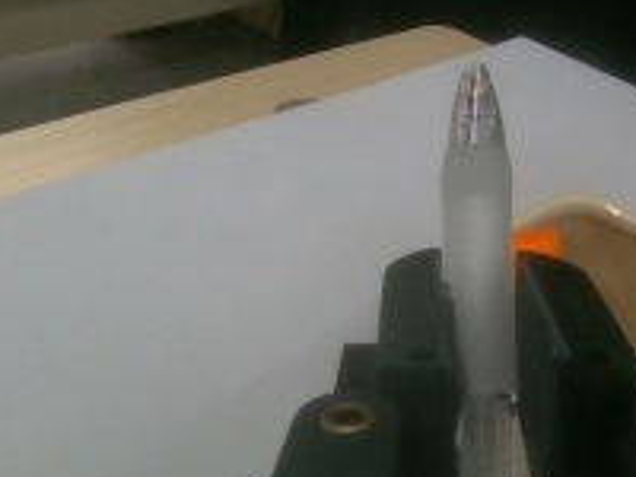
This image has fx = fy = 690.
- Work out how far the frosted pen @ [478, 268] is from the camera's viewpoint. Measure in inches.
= 3.5
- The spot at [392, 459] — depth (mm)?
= 63
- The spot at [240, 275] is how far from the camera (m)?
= 0.354
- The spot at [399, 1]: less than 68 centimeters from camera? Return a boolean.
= False
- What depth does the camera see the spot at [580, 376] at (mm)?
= 72
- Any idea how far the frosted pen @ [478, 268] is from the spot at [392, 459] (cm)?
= 3.3
